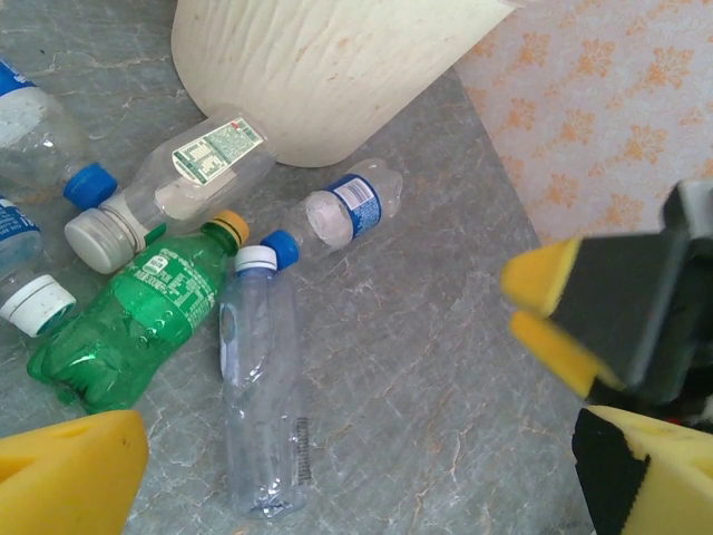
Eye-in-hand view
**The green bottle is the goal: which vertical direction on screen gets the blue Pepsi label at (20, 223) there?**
Down.

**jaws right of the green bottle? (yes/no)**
Yes.

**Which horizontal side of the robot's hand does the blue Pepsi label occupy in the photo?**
Left.

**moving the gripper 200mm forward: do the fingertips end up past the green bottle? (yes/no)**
Yes.

